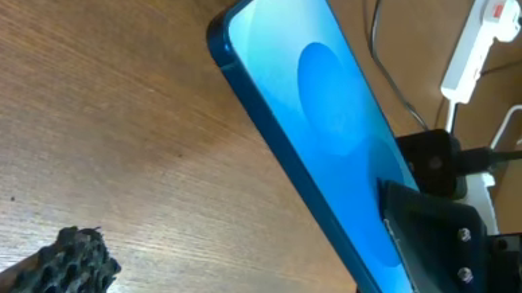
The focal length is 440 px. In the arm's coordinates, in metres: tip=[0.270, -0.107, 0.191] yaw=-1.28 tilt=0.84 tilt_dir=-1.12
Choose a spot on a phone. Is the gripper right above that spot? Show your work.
Phone: pixel (280, 49)
Where the gripper would land: (21, 71)
Gap right in the picture ≈ 0.040 m
Gap up in the picture ≈ 0.031 m
Picture right, in the arm's axes = (cos(yaw), sin(yaw)) = (cos(-1.28), sin(-1.28)) = (0.287, -0.958)
Picture up, in the arm's axes = (-sin(yaw), cos(yaw)) = (0.958, 0.287)
Move = gap right * picture right + gap up * picture up = 0.040 * (0.287, -0.958) + 0.031 * (0.958, 0.287) = (0.041, -0.029) m
New position = tip + move = (0.270, -0.107) + (0.041, -0.029) = (0.311, -0.136) m
Length of the move = sqrt(0.041^2 + (-0.029)^2) = 0.050 m
Lined up (within 0.02 m)? 0.050 >= 0.02, so no
